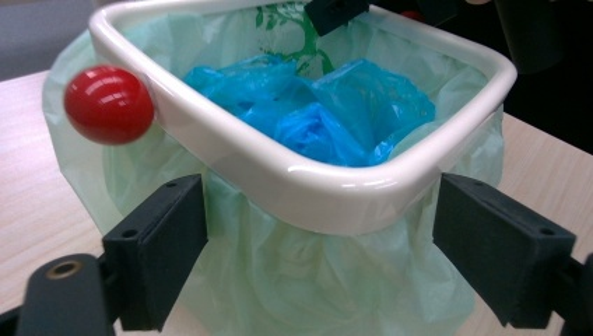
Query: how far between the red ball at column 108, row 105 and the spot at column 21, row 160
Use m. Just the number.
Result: 0.243
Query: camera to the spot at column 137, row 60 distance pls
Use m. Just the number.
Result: 0.098
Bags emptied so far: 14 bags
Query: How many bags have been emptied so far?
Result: So far, 14 bags have been emptied.
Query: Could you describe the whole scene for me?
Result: A small bin with a glossy white rim and a translucent pale green liner stands on a light wood-grain table, with crumpled blue plastic inside it. A shiny red rounded object is by the rim on the left, and black gripper fingers reach in from both sides at the front. More dark parts can be seen behind the bin at the top right.
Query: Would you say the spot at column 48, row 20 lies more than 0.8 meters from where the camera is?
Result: Yes
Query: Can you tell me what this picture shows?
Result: A white-rimmed bin lined with a pale green plastic bag holds some crumpled blue plastic, with black gripper fingers in front of it and a shiny red ball-like object at its left.
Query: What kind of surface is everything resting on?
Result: It looks like a light wood-grain tabletop.
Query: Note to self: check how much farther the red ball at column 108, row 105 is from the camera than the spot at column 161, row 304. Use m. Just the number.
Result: 0.023
